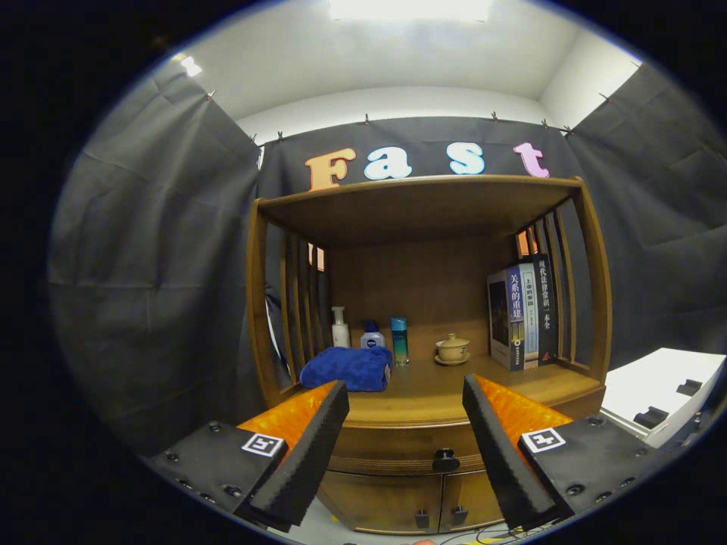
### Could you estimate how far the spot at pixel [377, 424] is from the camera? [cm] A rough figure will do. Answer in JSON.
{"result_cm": 30}

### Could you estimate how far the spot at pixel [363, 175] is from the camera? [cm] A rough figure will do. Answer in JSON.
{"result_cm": 120}

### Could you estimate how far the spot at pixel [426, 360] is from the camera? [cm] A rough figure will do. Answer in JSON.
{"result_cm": 62}

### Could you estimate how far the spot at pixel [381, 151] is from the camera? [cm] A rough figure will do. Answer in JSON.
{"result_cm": 121}

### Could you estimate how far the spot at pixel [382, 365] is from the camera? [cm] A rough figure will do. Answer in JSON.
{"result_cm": 47}

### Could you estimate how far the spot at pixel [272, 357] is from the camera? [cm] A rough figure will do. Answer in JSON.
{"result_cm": 38}

